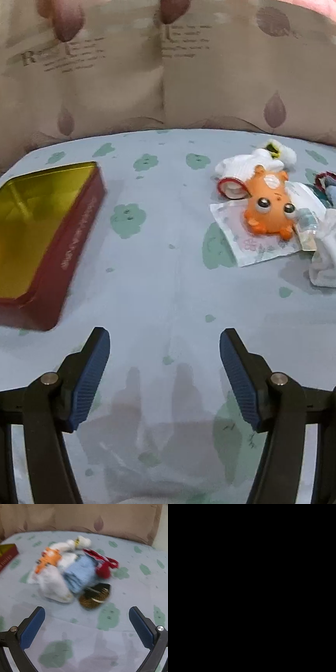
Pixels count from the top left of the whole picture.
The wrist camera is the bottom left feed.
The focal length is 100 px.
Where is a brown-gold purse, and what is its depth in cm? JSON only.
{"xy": [95, 597], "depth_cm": 19.7}
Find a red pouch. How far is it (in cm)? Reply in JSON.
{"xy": [103, 567], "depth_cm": 22.4}
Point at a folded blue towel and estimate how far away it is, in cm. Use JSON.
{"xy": [82, 573], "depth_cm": 20.1}
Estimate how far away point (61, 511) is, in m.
0.435
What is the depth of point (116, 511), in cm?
38.6
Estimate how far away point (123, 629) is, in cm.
17.0
